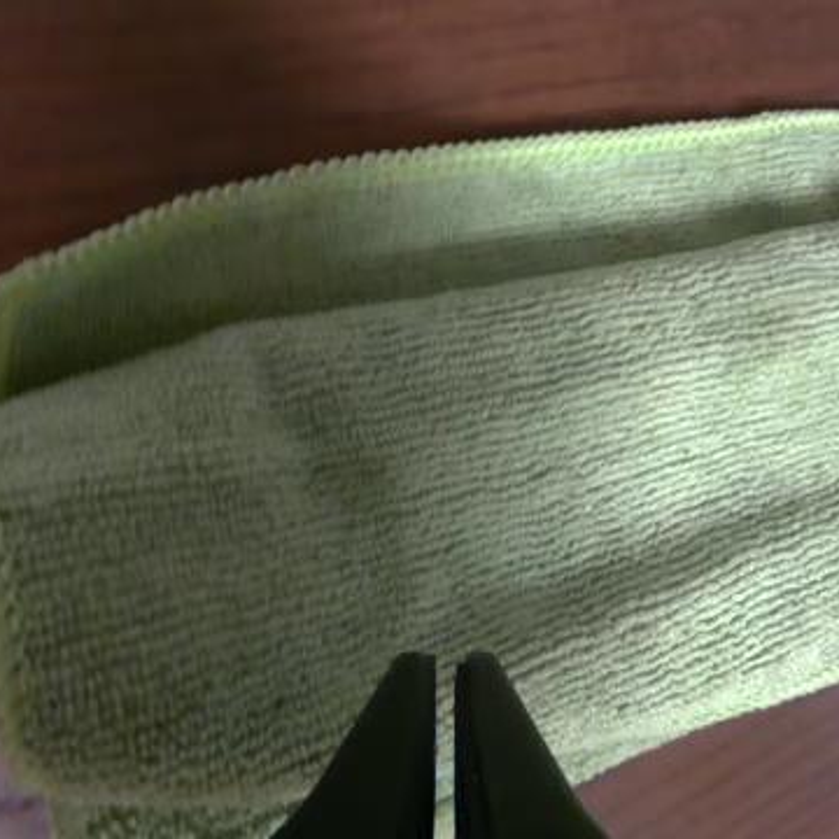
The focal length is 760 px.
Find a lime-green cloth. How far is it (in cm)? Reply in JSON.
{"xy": [632, 409], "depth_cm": 12.9}
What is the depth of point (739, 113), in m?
0.165
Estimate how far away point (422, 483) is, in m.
0.113
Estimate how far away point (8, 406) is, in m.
0.091
